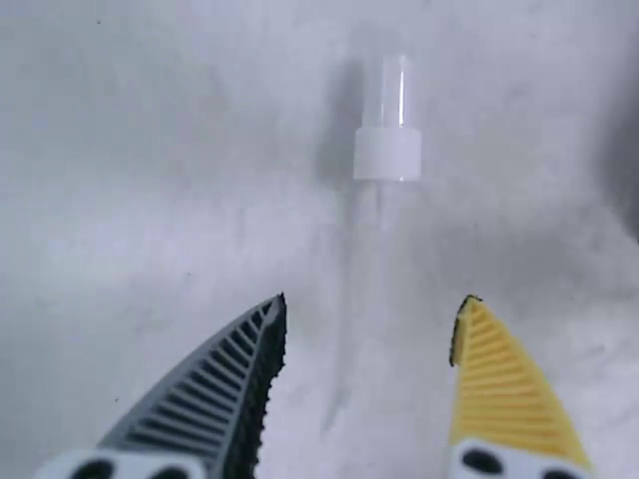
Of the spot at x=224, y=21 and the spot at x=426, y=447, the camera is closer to the spot at x=224, y=21.
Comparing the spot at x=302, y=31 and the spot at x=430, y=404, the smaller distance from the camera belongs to the spot at x=302, y=31.
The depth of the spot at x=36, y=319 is 16.0 centimeters.
